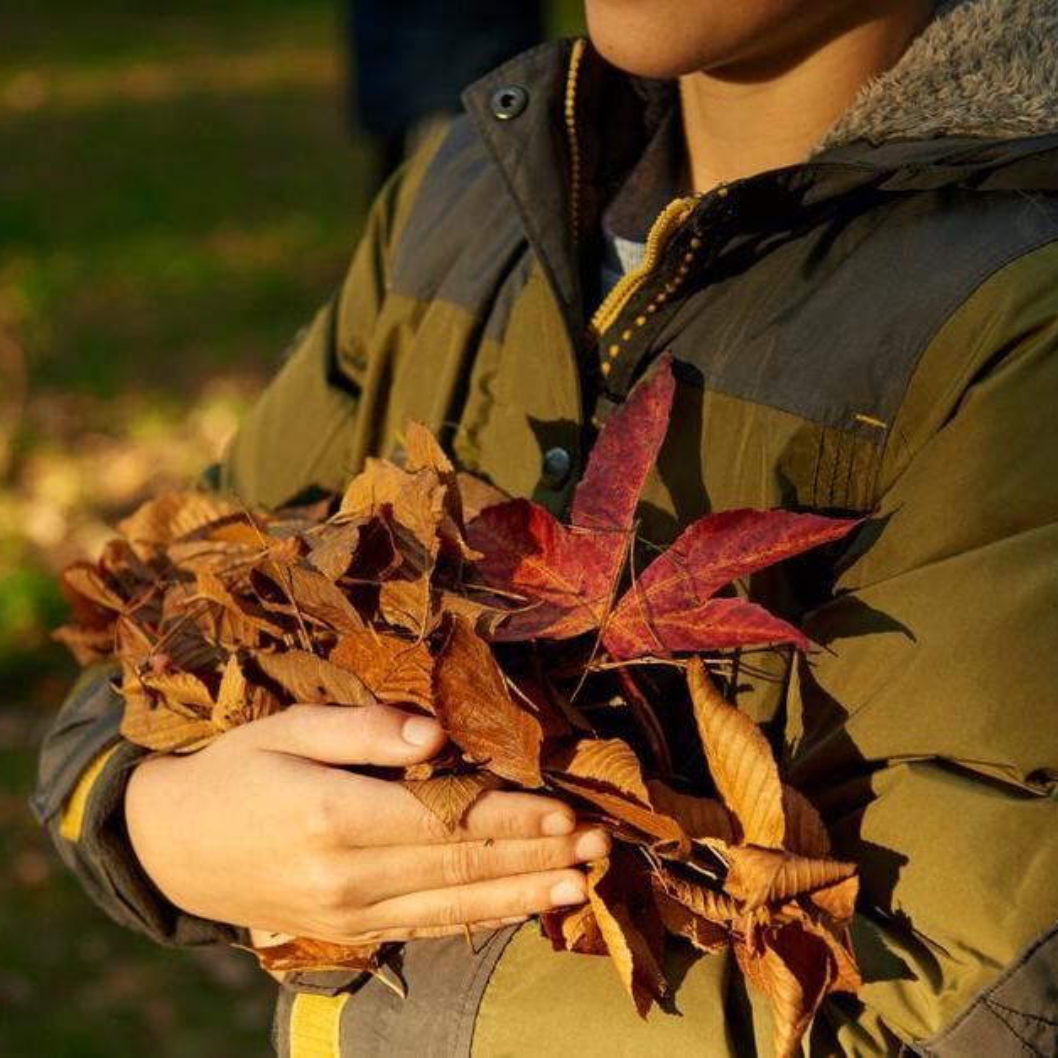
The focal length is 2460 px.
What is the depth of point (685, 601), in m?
0.720
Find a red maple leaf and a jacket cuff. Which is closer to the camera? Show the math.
Red maple leaf: at (603, 547), depth ≈ 73.0 cm
Jacket cuff: at (103, 815), depth ≈ 81.1 cm
Depths: 73.0 < 81.1
Closer to the camera: red maple leaf
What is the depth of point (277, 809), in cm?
73.6
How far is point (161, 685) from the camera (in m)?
0.775
